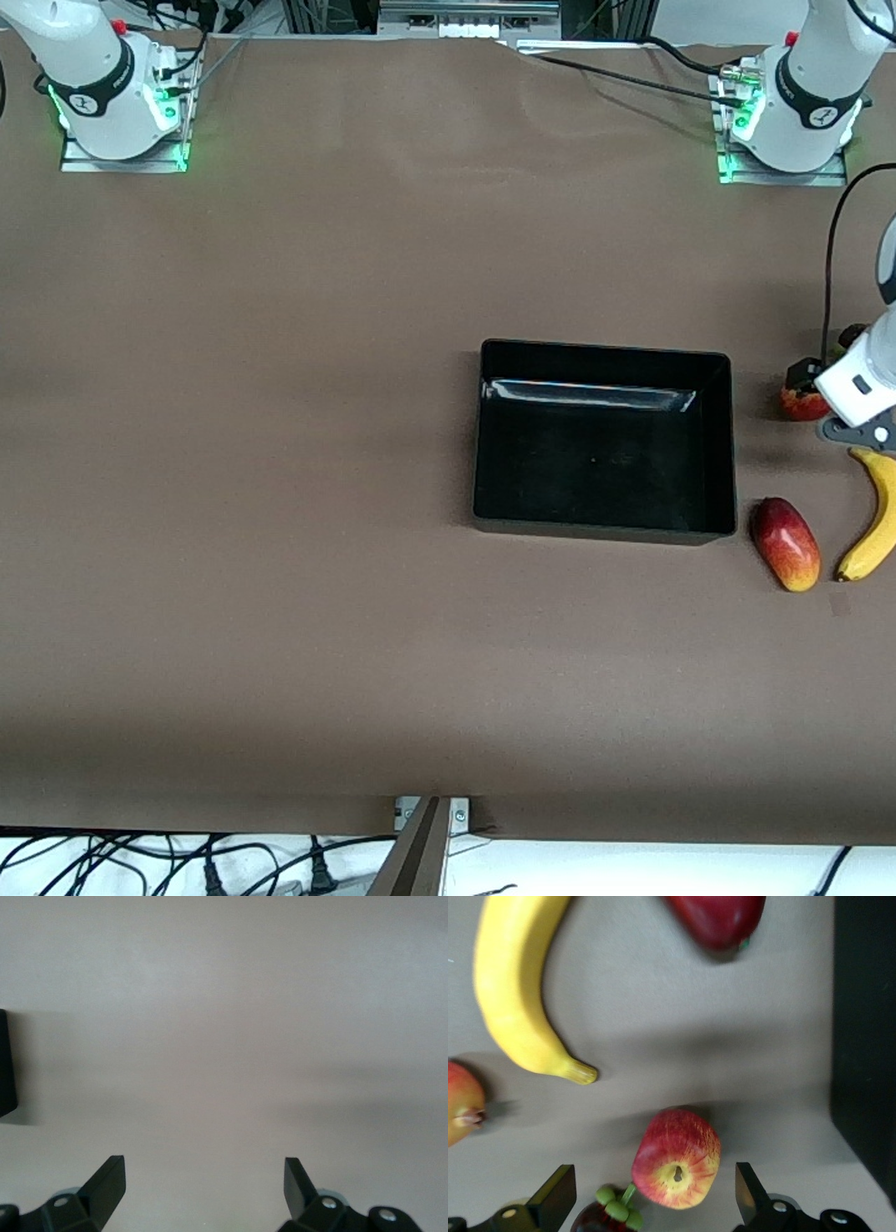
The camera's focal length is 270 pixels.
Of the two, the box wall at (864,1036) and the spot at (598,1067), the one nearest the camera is the box wall at (864,1036).
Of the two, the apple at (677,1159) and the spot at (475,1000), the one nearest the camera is the apple at (677,1159).
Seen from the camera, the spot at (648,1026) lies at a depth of 22.7 cm.
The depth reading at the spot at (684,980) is 21.5 cm.
